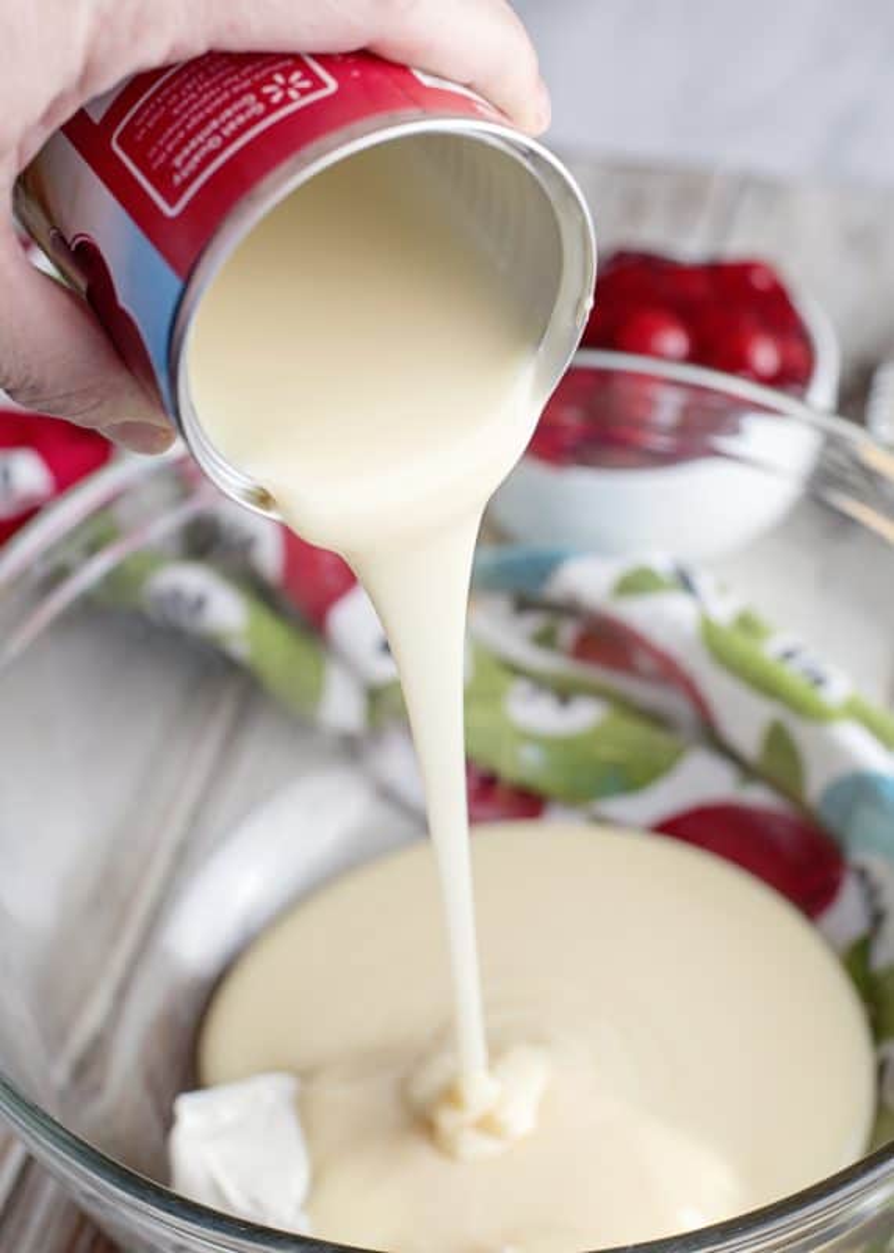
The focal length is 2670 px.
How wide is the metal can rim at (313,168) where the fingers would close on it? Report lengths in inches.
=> 2.9
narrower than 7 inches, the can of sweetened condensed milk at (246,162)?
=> Yes
